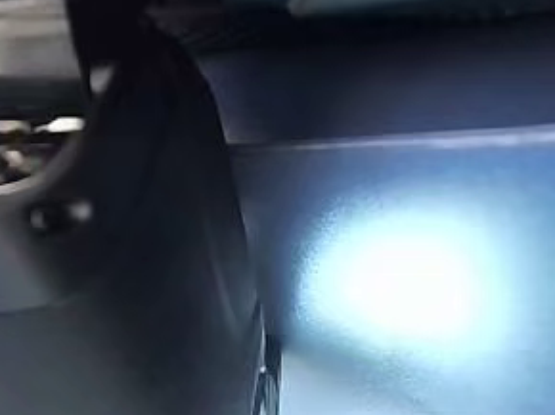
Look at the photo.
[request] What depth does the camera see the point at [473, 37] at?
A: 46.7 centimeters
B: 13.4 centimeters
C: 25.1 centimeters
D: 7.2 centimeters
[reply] D: 7.2 centimeters
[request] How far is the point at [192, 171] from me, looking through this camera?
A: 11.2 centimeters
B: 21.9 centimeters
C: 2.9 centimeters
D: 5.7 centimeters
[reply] D: 5.7 centimeters
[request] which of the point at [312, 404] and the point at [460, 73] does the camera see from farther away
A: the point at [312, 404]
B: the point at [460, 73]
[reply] A: the point at [312, 404]
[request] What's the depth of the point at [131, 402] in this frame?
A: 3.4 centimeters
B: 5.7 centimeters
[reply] B: 5.7 centimeters
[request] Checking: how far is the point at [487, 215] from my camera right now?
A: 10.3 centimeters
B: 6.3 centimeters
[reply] B: 6.3 centimeters
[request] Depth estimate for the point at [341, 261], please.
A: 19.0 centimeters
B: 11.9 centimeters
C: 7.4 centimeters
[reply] C: 7.4 centimeters
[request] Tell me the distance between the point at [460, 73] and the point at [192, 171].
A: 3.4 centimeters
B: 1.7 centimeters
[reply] A: 3.4 centimeters
